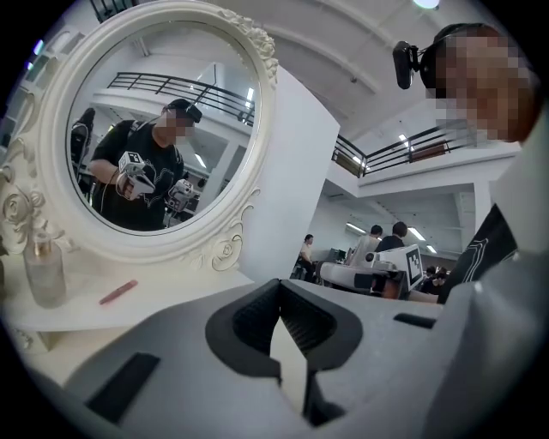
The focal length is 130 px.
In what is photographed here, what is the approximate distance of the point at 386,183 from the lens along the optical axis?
2049mm

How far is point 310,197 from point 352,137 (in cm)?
400.7

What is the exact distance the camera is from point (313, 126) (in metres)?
0.78

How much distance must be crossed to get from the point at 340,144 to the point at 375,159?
3.175ft

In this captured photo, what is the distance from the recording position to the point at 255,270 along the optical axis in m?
0.68

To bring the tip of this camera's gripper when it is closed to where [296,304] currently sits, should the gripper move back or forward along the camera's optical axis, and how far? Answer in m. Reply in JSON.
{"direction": "back", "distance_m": 0.028}

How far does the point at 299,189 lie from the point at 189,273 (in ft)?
2.20

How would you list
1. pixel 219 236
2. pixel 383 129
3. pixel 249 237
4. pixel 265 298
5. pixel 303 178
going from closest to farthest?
pixel 265 298
pixel 219 236
pixel 249 237
pixel 303 178
pixel 383 129

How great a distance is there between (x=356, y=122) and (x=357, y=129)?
228mm

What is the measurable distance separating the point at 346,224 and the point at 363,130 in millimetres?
2922

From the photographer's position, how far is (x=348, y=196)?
3.00 meters

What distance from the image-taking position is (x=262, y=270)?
0.69 metres

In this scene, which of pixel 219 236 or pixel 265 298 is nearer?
pixel 265 298

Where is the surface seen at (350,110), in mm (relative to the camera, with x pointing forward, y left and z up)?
(2513, -1929, 2802)

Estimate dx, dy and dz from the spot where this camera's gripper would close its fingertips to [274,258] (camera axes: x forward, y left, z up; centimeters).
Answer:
(60.9, 2.1, -18.2)

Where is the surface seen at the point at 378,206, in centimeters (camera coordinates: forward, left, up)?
(302.0, -282.3, 31.1)

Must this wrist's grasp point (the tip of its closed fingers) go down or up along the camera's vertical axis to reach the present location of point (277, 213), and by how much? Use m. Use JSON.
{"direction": "up", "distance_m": 0.073}

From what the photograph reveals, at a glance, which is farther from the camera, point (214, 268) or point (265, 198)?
point (265, 198)

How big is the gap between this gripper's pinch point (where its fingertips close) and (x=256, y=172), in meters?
0.35

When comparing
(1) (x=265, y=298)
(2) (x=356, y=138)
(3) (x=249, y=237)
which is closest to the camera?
(1) (x=265, y=298)

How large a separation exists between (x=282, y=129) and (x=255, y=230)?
615 millimetres

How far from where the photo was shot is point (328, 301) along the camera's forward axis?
0.07 m

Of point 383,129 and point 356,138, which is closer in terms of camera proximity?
point 383,129

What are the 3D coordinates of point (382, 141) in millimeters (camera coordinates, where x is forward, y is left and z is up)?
(2628, -2873, 2058)

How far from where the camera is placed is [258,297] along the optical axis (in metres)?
0.08

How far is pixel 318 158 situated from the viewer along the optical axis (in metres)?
0.80

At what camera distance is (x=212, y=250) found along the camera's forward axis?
0.35 meters
